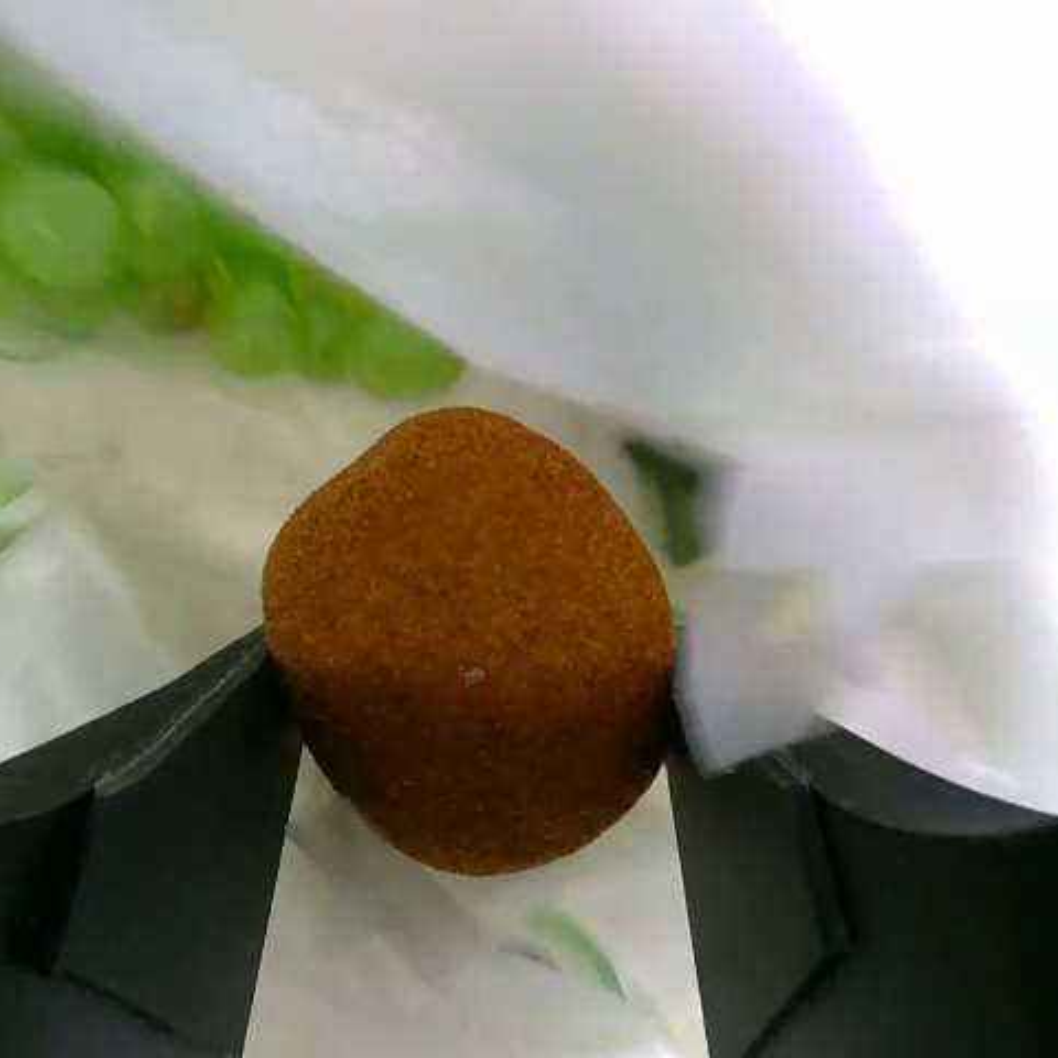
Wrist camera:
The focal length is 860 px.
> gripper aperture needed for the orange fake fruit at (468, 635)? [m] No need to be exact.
0.05 m
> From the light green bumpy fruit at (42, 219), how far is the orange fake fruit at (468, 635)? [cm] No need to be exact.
10 cm
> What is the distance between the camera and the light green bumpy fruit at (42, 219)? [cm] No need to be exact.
13 cm
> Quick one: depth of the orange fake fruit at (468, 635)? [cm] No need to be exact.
10 cm
